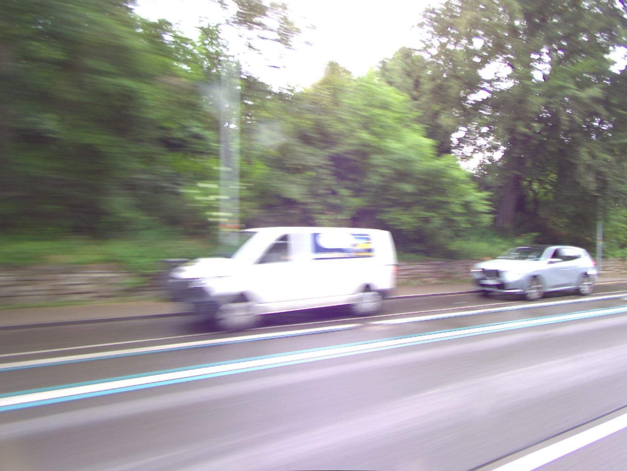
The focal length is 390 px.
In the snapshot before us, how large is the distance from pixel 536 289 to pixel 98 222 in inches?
531

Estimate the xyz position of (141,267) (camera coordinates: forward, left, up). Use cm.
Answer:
(1038, 447, -80)

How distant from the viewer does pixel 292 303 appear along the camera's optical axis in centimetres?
785

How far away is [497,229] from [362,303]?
15658mm

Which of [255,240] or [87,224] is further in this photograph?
[87,224]

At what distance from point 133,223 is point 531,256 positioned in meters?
12.5

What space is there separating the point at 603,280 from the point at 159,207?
18713 mm

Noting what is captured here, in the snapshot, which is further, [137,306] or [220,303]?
[137,306]

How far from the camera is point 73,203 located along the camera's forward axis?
42.5 ft

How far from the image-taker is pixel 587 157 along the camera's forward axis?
1585 centimetres

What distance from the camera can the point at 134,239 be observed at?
36.7 feet

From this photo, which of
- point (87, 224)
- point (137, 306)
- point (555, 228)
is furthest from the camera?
point (555, 228)

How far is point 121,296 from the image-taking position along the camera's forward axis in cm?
1005

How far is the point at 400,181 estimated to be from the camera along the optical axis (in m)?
13.6

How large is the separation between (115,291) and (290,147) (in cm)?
647

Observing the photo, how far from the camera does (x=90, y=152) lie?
10133mm

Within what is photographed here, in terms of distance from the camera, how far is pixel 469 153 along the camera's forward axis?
18711mm

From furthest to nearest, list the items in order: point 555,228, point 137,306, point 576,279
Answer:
point 555,228
point 576,279
point 137,306

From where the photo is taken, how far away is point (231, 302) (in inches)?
284

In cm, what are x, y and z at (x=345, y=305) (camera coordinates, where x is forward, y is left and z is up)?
(974, -83, -171)

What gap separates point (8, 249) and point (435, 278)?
524 inches

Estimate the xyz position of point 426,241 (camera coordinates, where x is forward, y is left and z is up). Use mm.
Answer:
(16624, -4985, -267)
